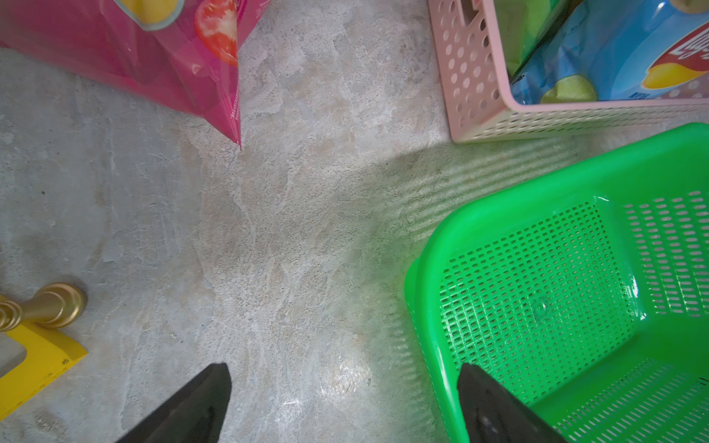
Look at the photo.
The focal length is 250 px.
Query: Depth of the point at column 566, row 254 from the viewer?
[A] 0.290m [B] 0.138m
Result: [A] 0.290m
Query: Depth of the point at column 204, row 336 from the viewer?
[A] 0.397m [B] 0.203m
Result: [B] 0.203m
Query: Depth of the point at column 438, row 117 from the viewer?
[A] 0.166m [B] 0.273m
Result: [B] 0.273m
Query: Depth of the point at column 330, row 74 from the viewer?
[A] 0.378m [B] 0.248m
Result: [B] 0.248m
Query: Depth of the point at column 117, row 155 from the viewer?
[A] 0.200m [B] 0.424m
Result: [A] 0.200m
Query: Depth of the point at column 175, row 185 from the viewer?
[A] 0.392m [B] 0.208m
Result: [B] 0.208m
